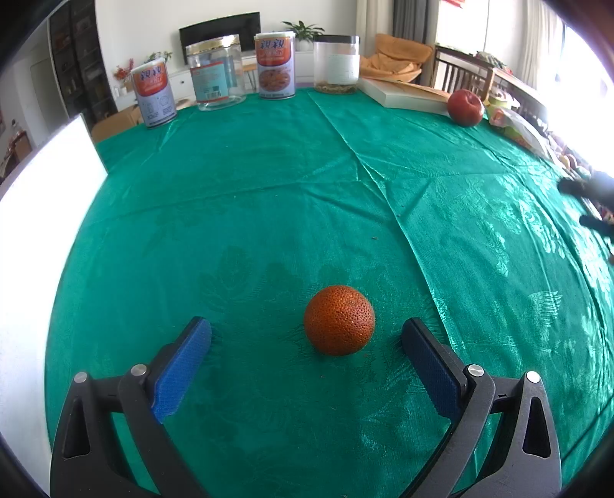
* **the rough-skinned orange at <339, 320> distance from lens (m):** 0.089
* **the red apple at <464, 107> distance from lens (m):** 0.259
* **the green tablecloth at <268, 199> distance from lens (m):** 0.170
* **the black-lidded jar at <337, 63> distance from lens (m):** 0.302
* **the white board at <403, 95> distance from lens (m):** 0.296
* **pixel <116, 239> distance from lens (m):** 0.151
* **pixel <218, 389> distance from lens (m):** 0.094
